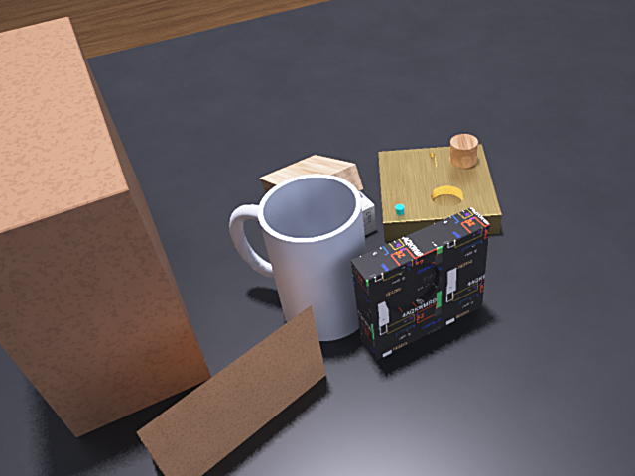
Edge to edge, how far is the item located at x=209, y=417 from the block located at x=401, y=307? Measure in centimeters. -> about 3 centimeters
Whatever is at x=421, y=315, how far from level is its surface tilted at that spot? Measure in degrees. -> about 90°
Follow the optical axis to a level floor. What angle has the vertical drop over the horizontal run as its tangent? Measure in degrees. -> about 43°
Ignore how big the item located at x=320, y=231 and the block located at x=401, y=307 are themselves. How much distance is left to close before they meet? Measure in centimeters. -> about 1 centimeter
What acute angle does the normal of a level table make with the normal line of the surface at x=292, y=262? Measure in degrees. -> about 90°
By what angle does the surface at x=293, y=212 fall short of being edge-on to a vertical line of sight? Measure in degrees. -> about 0°
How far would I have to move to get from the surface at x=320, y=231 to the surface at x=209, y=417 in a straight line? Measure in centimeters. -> about 16 centimeters
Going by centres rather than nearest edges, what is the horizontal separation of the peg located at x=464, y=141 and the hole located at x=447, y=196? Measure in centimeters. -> about 5 centimeters
